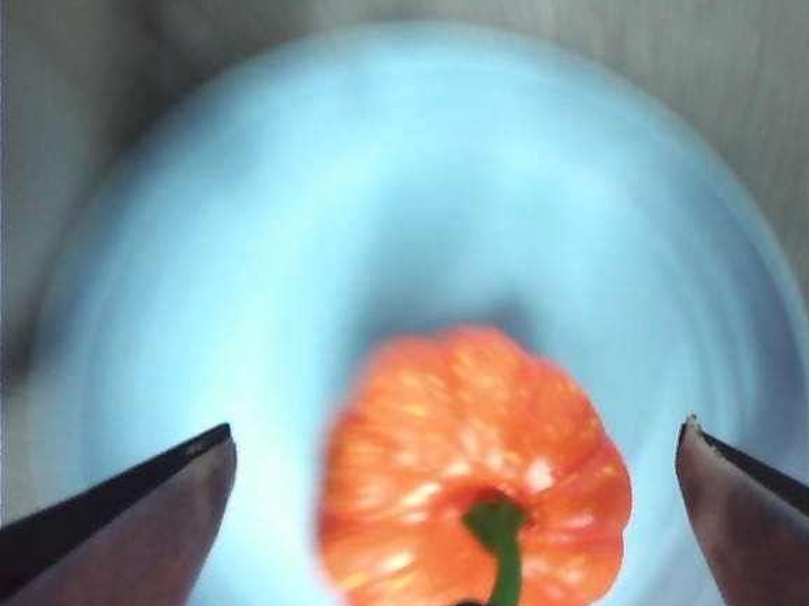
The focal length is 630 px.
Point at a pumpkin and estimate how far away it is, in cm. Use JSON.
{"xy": [469, 475], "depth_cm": 13.4}
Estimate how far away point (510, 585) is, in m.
0.124
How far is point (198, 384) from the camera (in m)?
0.188
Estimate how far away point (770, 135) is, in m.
0.203
